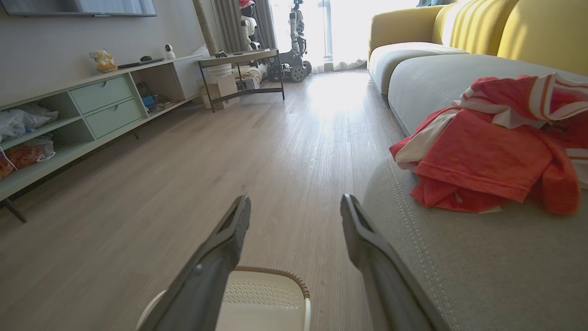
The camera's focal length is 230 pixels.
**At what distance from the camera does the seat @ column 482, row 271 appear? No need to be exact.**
23 centimeters

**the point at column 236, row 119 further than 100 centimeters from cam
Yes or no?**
Yes

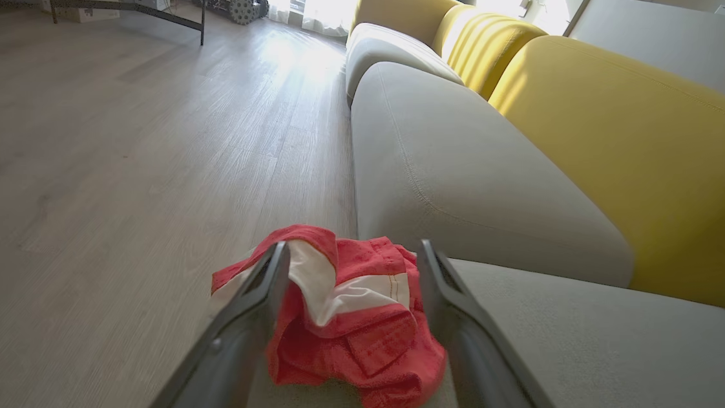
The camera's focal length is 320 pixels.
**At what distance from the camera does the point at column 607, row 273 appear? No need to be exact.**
66 centimeters

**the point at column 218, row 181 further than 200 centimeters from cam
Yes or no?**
No

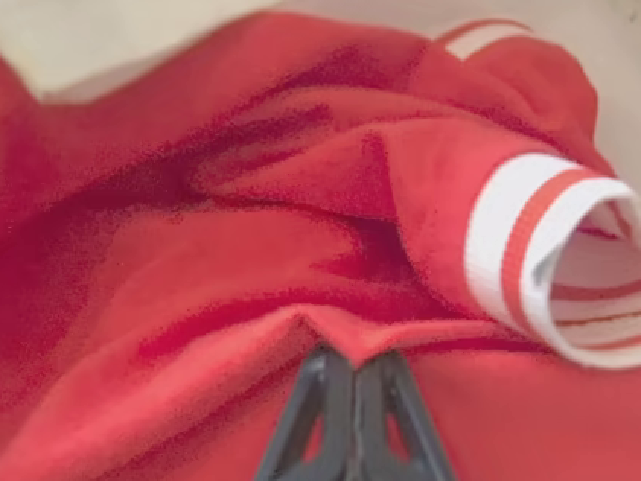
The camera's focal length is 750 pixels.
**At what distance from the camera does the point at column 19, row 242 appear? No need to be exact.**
14 centimeters

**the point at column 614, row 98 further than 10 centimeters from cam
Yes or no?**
Yes

